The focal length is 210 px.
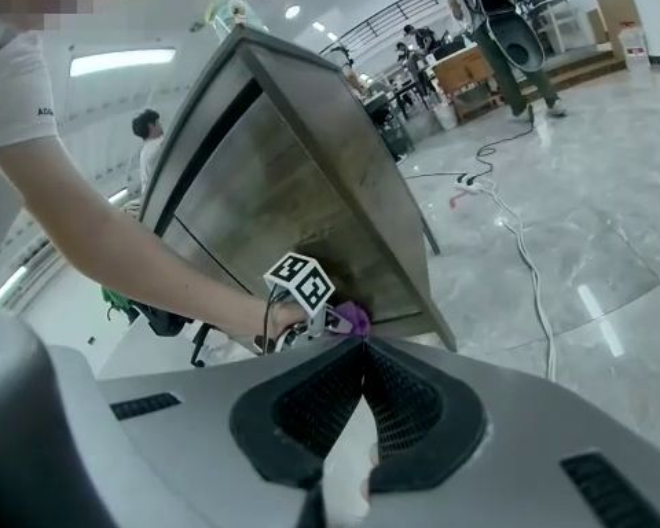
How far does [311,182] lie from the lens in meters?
0.27

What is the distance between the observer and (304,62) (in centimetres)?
28.7

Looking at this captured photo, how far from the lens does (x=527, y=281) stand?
438 mm

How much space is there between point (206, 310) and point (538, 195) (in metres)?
1.08

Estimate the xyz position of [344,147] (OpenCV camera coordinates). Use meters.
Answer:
(0.019, -0.182, 0.296)

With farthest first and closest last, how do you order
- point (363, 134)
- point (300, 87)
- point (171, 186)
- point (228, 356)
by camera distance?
point (228, 356) → point (363, 134) → point (171, 186) → point (300, 87)

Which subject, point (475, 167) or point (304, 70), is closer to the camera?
point (304, 70)

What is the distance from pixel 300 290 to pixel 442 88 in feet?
8.63

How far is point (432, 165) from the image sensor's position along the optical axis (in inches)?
55.88

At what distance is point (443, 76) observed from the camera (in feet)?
4.83

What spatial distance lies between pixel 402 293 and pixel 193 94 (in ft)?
1.53

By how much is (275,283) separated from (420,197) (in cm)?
116.4

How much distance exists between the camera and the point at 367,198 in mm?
305

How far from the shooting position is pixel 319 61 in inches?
13.27

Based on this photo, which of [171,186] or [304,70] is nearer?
[304,70]

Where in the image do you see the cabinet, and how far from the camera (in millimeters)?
(294,179), 277 millimeters

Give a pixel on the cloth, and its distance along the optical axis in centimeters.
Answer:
[351, 319], 41.8 centimeters

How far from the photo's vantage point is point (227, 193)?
333 millimetres

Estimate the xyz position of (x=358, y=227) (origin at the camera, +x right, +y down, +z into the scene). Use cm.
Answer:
(4.1, -5.3, 30.0)
